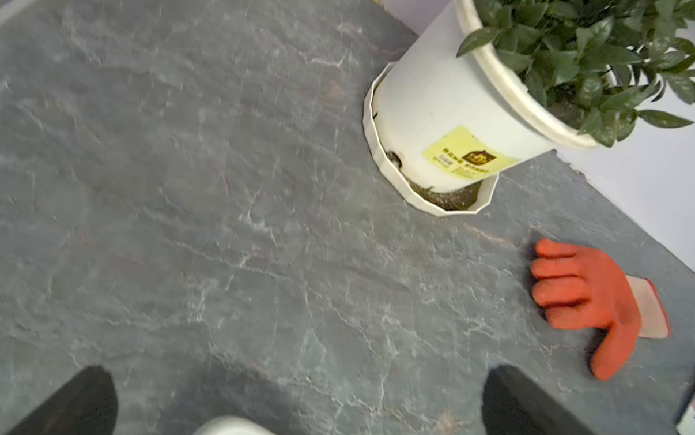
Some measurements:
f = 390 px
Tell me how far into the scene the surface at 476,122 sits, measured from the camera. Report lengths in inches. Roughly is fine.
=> 12 in
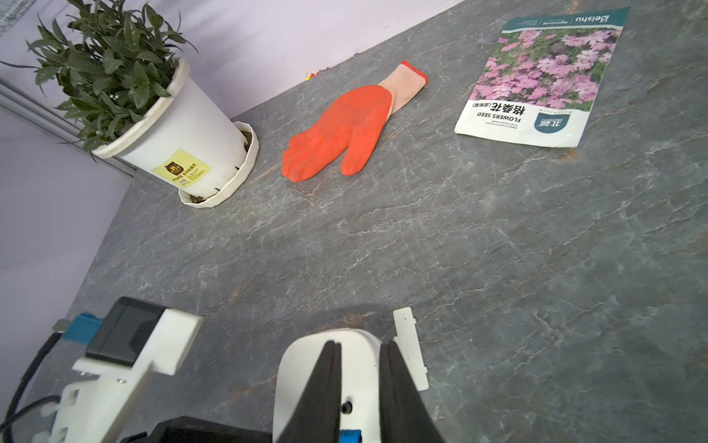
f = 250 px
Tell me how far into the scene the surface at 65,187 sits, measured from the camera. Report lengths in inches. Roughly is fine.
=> 21 in
